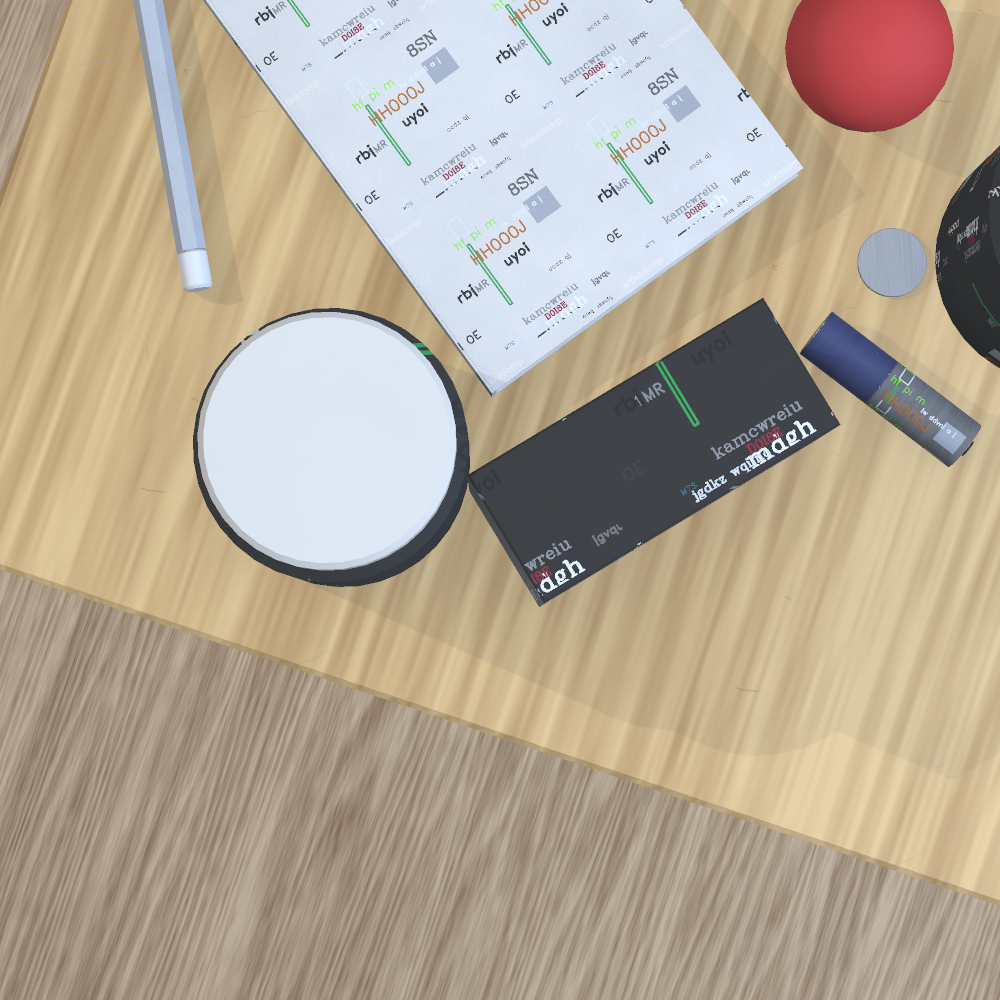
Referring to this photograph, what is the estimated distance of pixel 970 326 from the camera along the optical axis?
2.933ft

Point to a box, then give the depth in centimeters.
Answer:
[651, 452], 82.5 centimeters

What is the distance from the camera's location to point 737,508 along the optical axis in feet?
3.007

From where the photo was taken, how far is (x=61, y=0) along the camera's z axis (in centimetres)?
157.1

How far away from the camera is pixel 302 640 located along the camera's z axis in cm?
91.4

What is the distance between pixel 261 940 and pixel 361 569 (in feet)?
2.463

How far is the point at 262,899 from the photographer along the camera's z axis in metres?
1.543

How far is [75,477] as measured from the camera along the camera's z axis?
0.917 metres

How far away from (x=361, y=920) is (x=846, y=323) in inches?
28.86

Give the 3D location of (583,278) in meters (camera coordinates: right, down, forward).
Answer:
(0.029, -0.076, 0.905)

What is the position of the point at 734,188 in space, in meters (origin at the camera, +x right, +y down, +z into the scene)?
(0.081, -0.107, 0.907)

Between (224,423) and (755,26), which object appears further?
(755,26)

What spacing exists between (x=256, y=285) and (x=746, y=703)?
0.736ft

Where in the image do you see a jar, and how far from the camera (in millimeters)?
(332, 447), 820 millimeters

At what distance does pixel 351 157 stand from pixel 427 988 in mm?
750

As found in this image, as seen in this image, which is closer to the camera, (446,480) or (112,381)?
(446,480)

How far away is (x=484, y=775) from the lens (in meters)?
1.547

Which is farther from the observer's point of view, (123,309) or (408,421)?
(123,309)

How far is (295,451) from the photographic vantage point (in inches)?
32.27
